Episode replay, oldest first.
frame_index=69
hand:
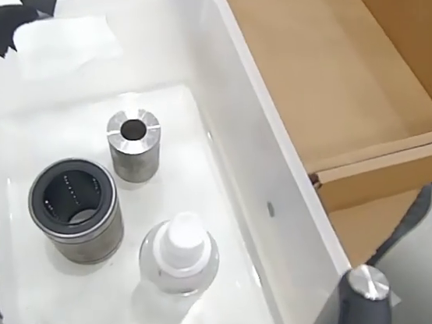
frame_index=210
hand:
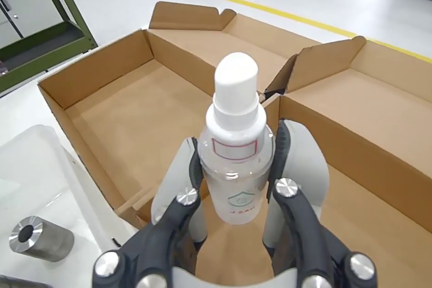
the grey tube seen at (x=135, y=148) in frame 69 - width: 1.3 inches
